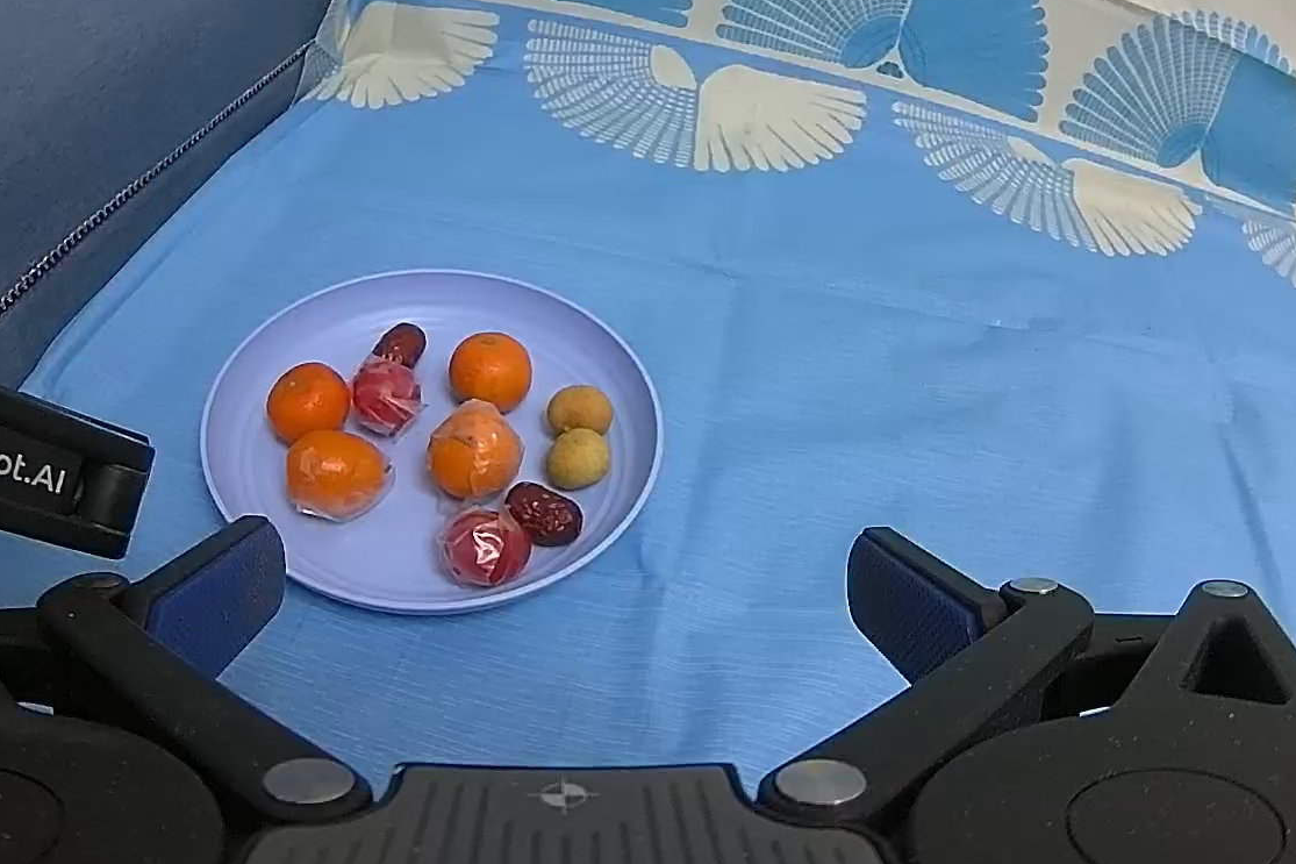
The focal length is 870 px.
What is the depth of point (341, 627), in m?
0.310
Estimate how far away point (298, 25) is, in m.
0.631
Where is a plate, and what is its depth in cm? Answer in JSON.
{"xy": [377, 561], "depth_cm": 33.3}
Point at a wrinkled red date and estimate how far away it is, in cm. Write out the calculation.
Position in the image: (551, 519)
Endpoints: (505, 499), (579, 534)
Span in pixels = sqrt((579 - 505)^2 + (534 - 499)^2) = 82 px
Actual span ≈ 3.3 cm
Distance = focal length * actual span / span in pixels = 870 * 3.3 / 82 = 35.0 cm
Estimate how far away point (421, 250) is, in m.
0.504
